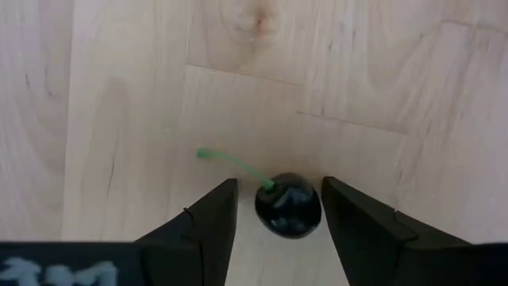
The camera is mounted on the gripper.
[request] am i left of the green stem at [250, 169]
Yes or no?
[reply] no
